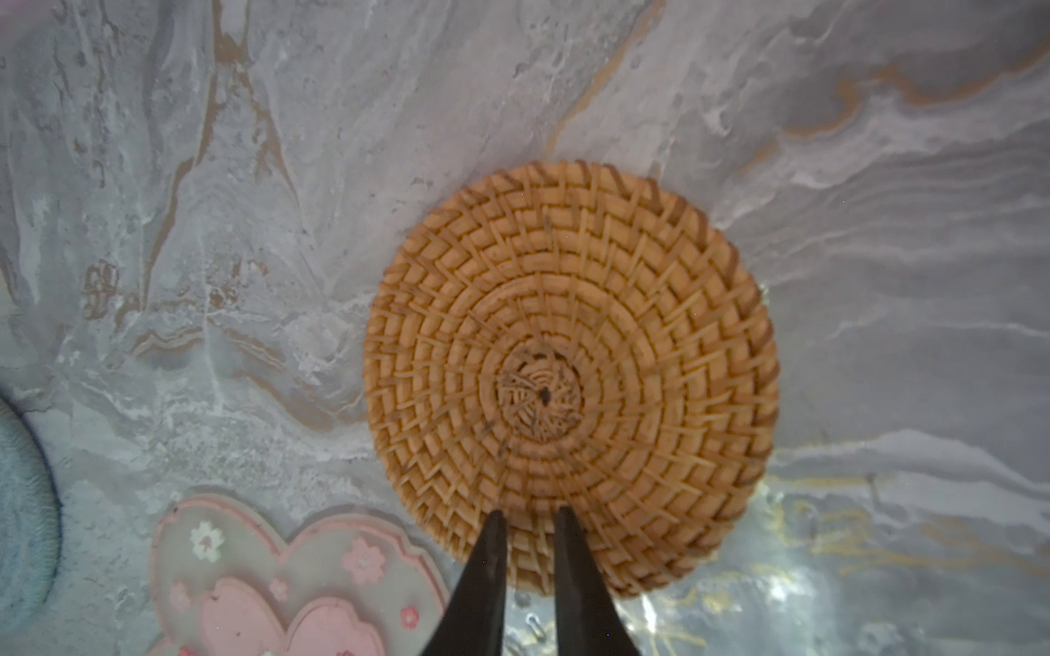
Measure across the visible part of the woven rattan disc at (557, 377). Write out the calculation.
True size ≈ 10.5 cm
Edges: (364, 373), (776, 382)
Size in pixels = √((776 − 364)² + (382 − 373)²) = 412 px
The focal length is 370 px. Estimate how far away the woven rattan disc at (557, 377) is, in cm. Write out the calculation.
Distance from the camera = focal length × true size ÷ size in pixels = 370 × 10.5 ÷ 412 = 9.4 cm
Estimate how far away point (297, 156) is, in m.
0.112
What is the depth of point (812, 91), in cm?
8.2
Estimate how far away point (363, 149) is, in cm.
10.7
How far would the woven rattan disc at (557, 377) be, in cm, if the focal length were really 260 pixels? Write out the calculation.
Distance from the camera = focal length × true size ÷ size in pixels = 260 × 10.5 ÷ 412 = 6.6 cm
